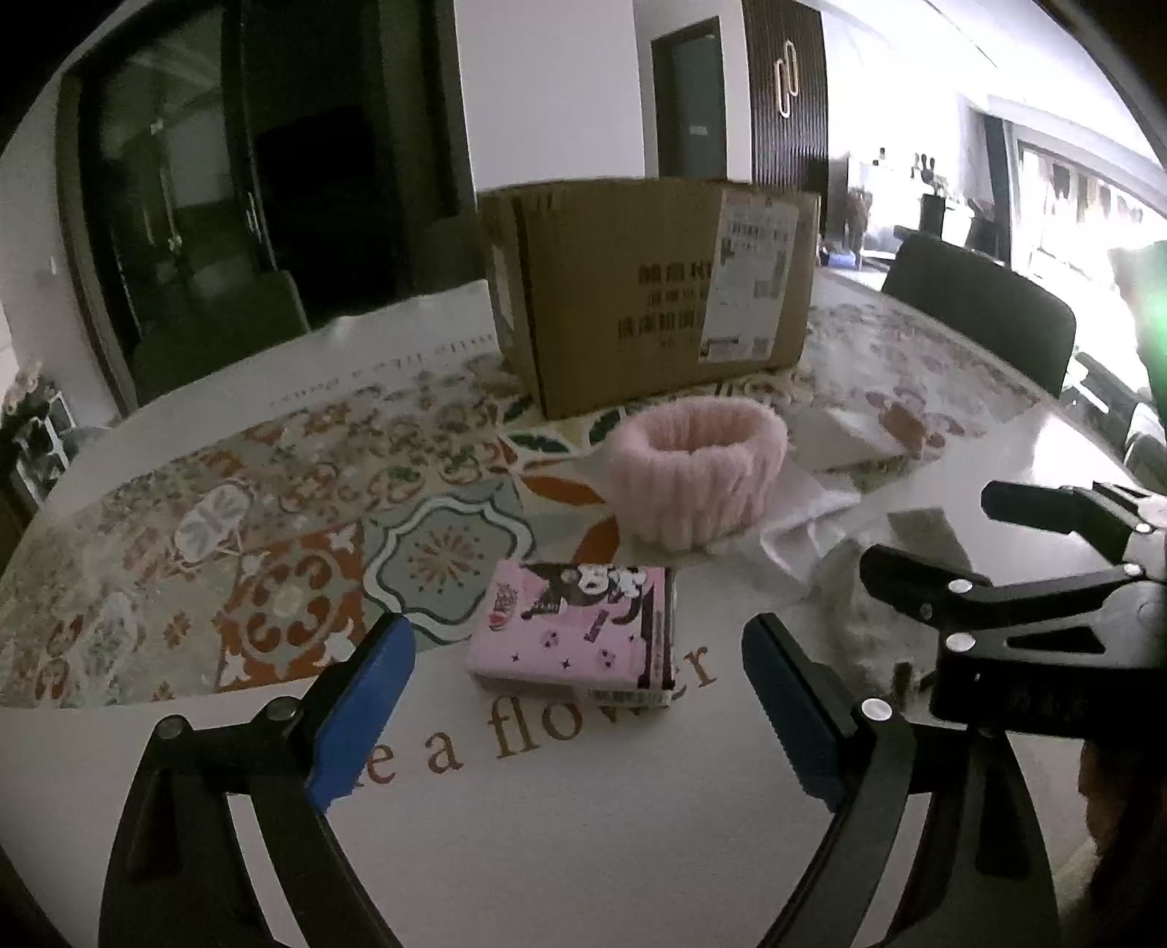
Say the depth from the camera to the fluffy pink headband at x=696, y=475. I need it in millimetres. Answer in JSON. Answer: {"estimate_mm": 174}
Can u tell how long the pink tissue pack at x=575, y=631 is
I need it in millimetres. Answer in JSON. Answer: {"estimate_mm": 70}
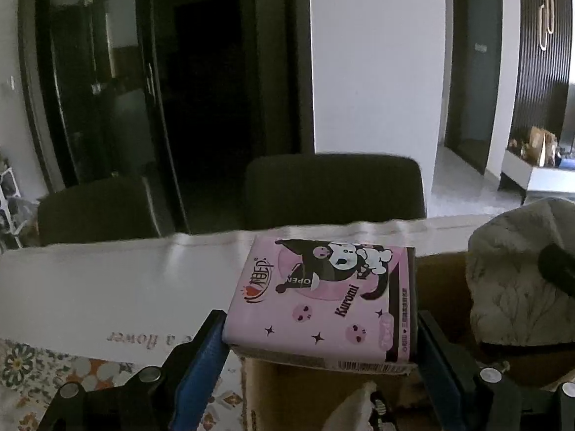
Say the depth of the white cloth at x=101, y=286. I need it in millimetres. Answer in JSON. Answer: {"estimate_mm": 436}
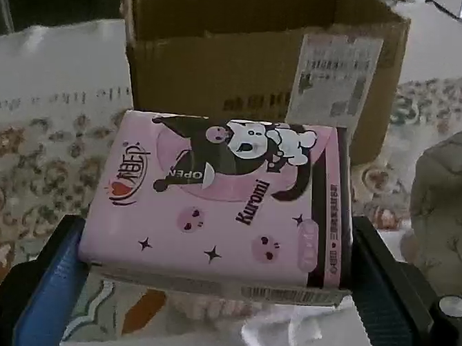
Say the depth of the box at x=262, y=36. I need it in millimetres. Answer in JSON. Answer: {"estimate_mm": 308}
